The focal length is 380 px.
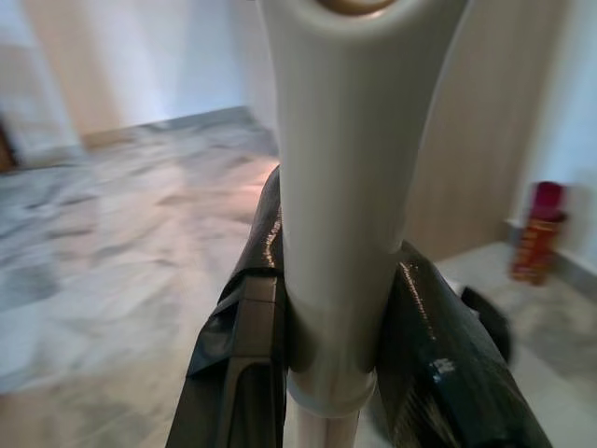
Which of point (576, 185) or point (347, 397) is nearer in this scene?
point (347, 397)

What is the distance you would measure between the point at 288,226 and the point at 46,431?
1.10 m

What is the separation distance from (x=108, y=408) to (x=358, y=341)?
1033mm

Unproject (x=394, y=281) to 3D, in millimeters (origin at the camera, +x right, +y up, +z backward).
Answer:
(17, -11, -71)

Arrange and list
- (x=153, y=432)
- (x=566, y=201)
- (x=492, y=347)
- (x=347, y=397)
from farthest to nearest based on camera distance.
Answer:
1. (x=566, y=201)
2. (x=153, y=432)
3. (x=347, y=397)
4. (x=492, y=347)

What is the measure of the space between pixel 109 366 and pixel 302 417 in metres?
1.06

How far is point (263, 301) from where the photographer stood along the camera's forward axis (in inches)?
2.49

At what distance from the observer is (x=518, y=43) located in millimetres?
917

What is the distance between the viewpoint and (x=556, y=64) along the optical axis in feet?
3.19

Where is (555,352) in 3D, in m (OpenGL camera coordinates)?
(0.611, -0.314, -0.914)

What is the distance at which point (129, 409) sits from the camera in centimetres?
88.9

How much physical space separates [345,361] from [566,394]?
1036 millimetres

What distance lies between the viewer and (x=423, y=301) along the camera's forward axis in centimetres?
6.4

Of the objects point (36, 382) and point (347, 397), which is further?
point (36, 382)

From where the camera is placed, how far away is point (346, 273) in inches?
2.40

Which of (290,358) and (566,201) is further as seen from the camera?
(566,201)

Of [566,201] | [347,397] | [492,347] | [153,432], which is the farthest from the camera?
[566,201]

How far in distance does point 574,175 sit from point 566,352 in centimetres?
45.0

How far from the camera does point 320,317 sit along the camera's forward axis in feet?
0.22

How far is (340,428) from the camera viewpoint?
0.320ft

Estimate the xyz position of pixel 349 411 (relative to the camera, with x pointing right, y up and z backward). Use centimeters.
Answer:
(1.1, -4.6, -9.2)

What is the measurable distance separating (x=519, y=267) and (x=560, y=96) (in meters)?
0.47

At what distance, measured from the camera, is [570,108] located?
96.2 centimetres
